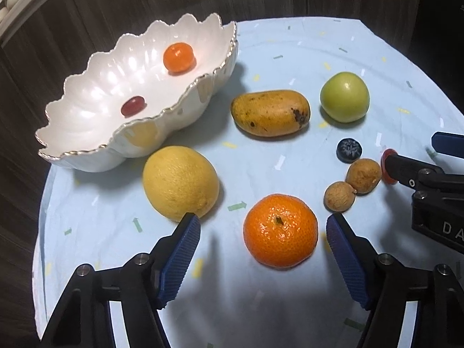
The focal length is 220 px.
Query: Which way, right or left in the camera's view, would the blueberry move if kicked on the side turned toward the red grape near column 133, row 105?
Result: right
Query: Where would the white scalloped bowl near column 87, row 151 land, top or bottom, once the image is given a quarter-turn counterclockwise?
Result: bottom
Query: Would turning the camera left swing it toward or away from the green apple?
Result: away from
Query: Using a heat-style depth colormap where near is light and far is dark, would the lemon or the red grape near column 133, row 105 be the darker patch? Answer the lemon or the red grape near column 133, row 105.
Result: the red grape
Query: If this picture were rotated 180 degrees, would the red grape near column 133, row 105 end up to the left or right of the blueberry?
Result: right
Query: To pan the camera from the lemon toward the mango, which way should it turn, left or right?
Result: right
